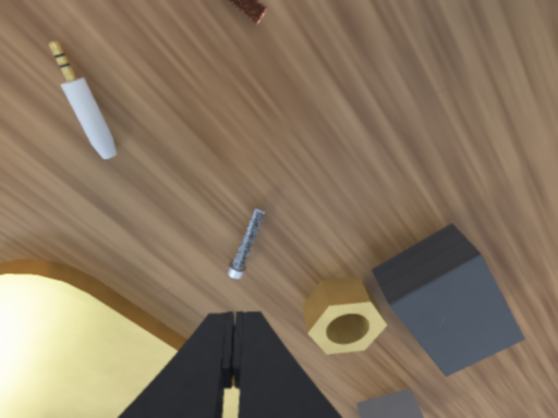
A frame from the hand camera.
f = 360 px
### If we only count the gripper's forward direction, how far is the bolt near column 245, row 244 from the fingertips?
5.9 cm

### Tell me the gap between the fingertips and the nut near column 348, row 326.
11.1 cm

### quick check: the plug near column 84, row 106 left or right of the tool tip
left

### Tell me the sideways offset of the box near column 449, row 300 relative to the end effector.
right by 10.3 cm

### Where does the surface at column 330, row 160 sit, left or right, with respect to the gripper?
right

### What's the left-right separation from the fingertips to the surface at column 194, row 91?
left by 1.6 cm

